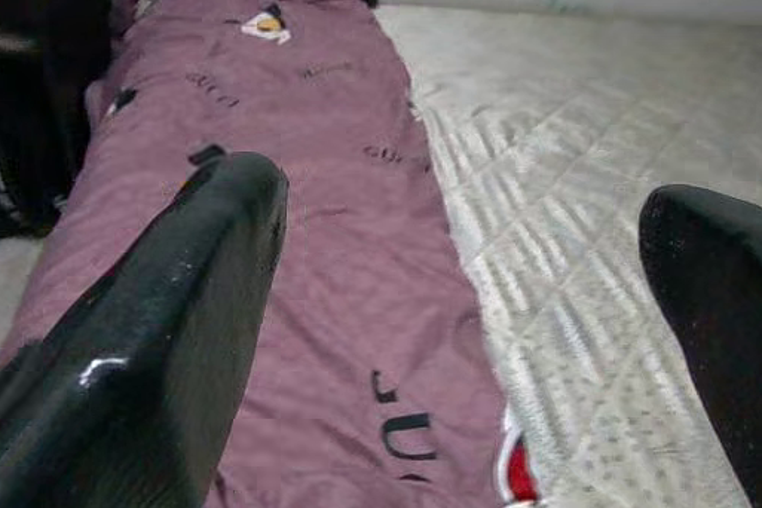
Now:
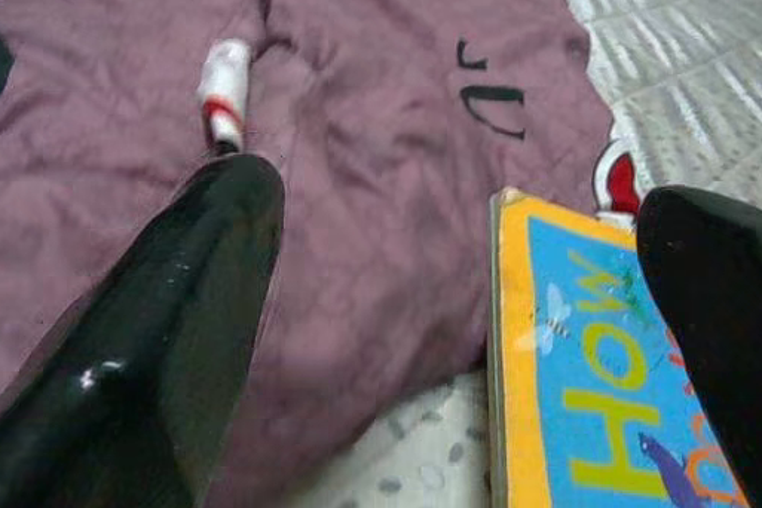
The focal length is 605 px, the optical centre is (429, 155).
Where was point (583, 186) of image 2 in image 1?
[486, 489]
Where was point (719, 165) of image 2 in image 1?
[601, 385]
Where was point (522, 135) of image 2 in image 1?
[433, 456]
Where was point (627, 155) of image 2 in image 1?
[520, 439]
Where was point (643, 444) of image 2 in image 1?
out of view
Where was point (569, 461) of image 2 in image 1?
out of view
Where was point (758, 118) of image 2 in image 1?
[629, 311]
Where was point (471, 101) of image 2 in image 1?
[390, 436]
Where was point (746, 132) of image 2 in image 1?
[620, 334]
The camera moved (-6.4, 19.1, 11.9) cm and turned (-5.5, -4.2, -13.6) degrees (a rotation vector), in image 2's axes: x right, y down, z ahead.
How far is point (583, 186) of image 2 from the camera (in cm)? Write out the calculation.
In image 1: (486, 489)
Lens distortion: small
With the camera's turn undone = (486, 489) rotated by (5.5, 4.2, 13.6) degrees = (457, 428)
Shift in y = 428 - 186 = 242 px
Pixels from centre = 428 - 155 = 273 px
Depth = (focal length * move down - pixels from centre * move ahead) / shift = (605 * 19.1 - 273 * 11.9) / 242 = (11555.5 - 3248.7) / 242 = 8306.8 / 242 = 34.3 cm
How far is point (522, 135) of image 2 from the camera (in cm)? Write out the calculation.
In image 1: (433, 456)
Lens distortion: small
With the camera's turn undone = (433, 456) rotated by (5.5, 4.2, 13.6) degrees = (415, 385)
Shift in y = 385 - 135 = 250 px
Pixels from centre = 385 - 155 = 230 px
Depth = (focal length * move down - pixels from centre * move ahead) / shift = (605 * 19.1 - 230 * 11.9) / 250 = (11555.5 - 2737) / 250 = 8818.5 / 250 = 35.3 cm
